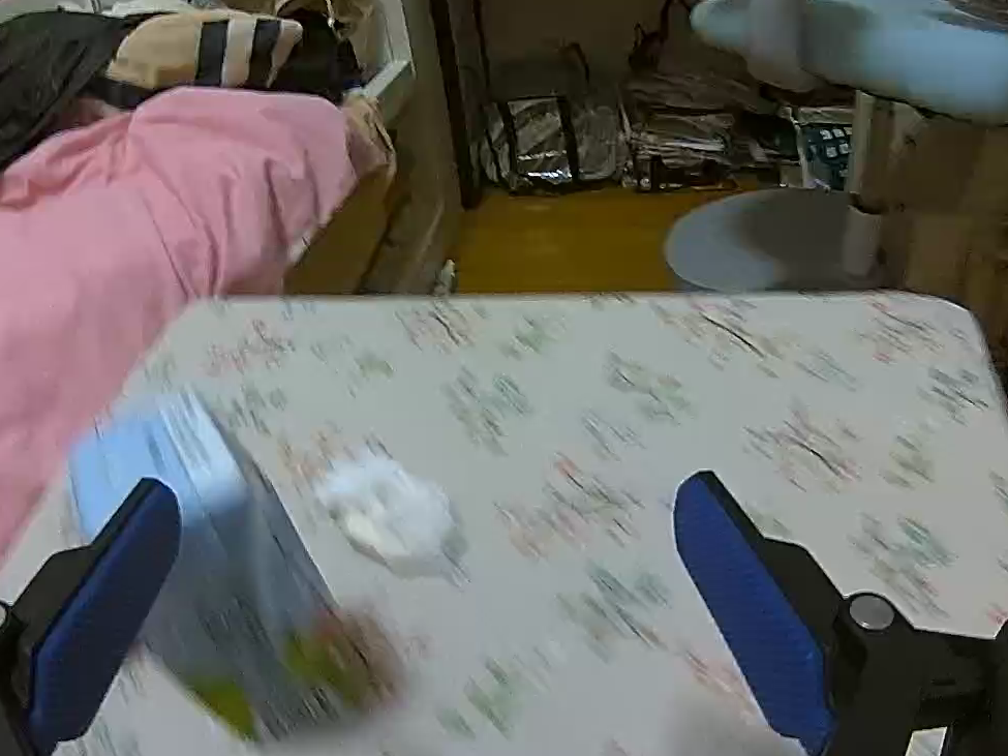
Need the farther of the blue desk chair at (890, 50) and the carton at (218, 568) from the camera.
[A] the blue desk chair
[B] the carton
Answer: A
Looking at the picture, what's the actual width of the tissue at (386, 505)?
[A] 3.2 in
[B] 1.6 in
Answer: B
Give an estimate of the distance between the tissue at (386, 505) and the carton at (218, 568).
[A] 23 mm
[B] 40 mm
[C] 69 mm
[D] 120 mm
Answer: D
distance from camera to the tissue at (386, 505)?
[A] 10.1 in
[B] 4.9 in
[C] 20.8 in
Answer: A
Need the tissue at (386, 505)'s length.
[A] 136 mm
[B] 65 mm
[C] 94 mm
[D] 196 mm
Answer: B
